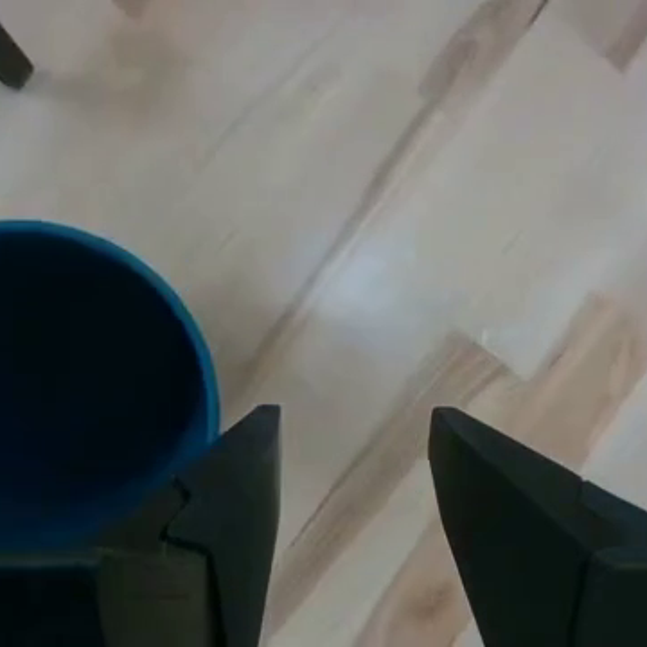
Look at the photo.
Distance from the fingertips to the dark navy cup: 138 mm.
